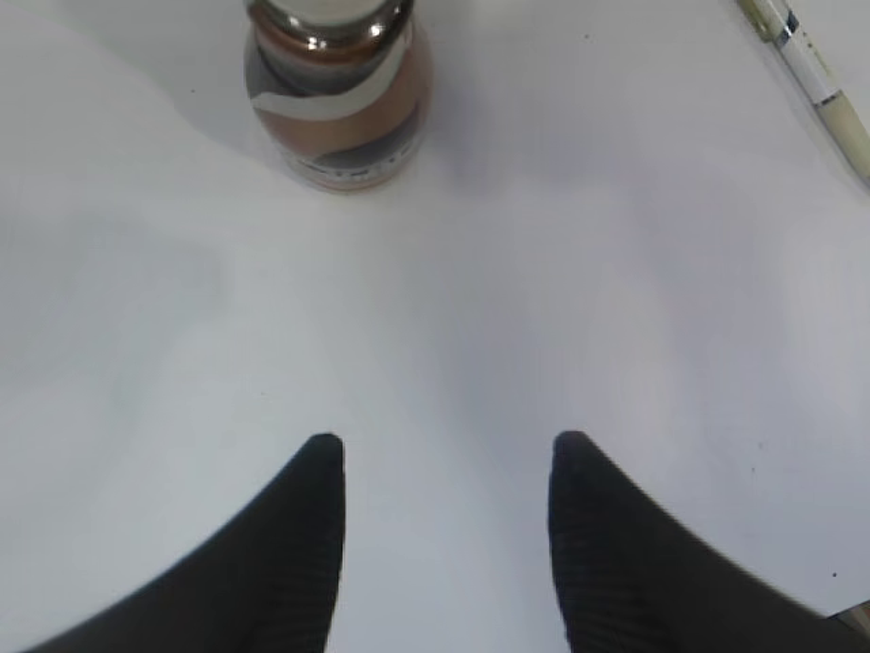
How big is the sideways gap from the hand to the pen at 775,21, and which way in cm? Return JSON. Count right as positive. Answer: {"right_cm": 14.6}
So how far away from us is the pen at 775,21 in this picture in cm? Return JSON. Answer: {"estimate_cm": 29.7}
Estimate the distance from the fingertips to the bottle at 336,68. Use cm. Return JSON. Answer: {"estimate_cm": 9.6}
which way in the cam pic up or down so the jaws face the pen at 775,21
Return JSON. Answer: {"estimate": "up"}
